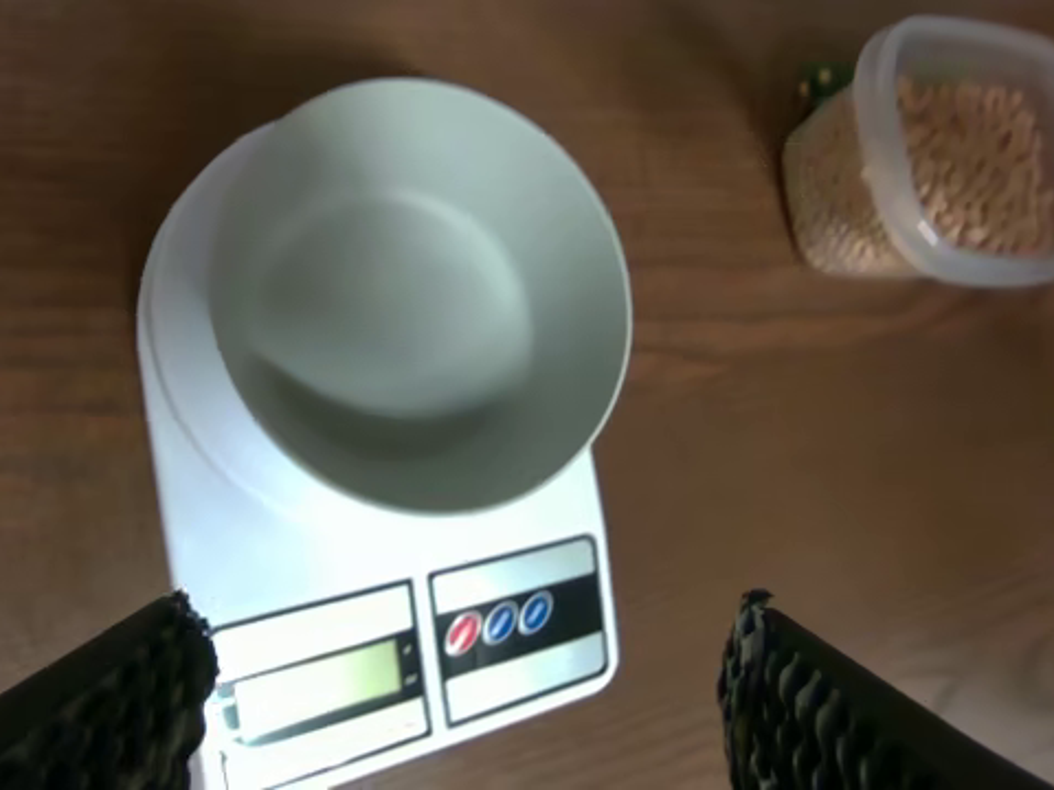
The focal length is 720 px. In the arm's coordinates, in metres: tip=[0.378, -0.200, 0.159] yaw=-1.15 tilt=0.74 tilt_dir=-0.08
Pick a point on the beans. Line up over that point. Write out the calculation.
Beans: at (971, 150)
Where the gripper would land: (286, 577)
Error right in the image ≈ 0.316 m
Error up in the image ≈ 0.202 m
Image right, in the arm's axes = (cos(yaw), sin(yaw)) = (cos(-1.15), sin(-1.15)) = (0.408, -0.913)
Image up, in the arm's axes = (-sin(yaw), cos(yaw)) = (0.913, 0.408)
Move = error right * image right + error up * image up = 0.316 * (0.408, -0.913) + 0.202 * (0.913, 0.408) = (0.313, -0.206) m
New position = tip + move = (0.378, -0.200) + (0.313, -0.206) = (0.691, -0.406) m
Distance to move = sqrt(0.313^2 + (-0.206)^2) = 0.375 m
Lined up already (within 0.02 m)? 0.375 >= 0.02, so no
